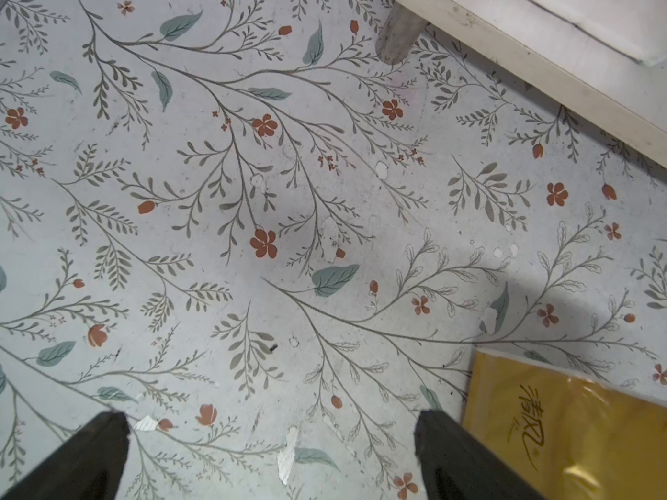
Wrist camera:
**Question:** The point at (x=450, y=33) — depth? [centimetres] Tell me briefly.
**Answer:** Its depth is about 18.9 cm.

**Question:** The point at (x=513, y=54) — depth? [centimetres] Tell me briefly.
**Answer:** Its depth is about 18.7 cm.

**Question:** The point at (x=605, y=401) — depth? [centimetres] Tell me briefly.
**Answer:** Its depth is about 15.6 cm.

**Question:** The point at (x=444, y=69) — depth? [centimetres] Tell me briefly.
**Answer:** Its depth is about 24.6 cm.

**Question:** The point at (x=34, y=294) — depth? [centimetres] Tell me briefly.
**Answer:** Its depth is about 17.1 cm.

